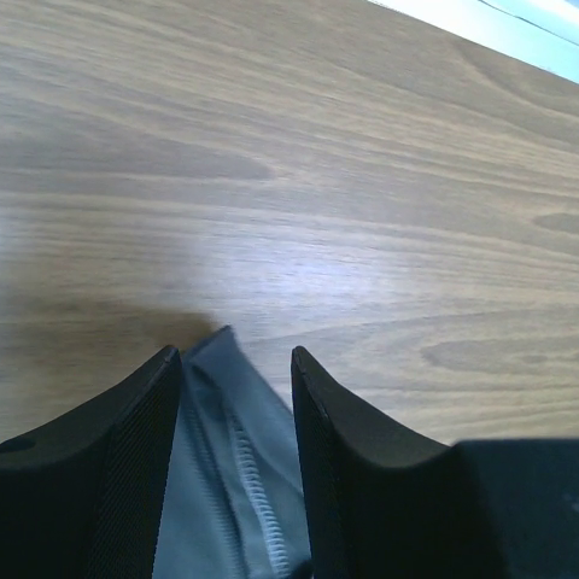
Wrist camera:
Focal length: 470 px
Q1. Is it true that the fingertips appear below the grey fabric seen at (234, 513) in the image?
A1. no

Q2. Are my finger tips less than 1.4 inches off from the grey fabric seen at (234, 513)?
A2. no

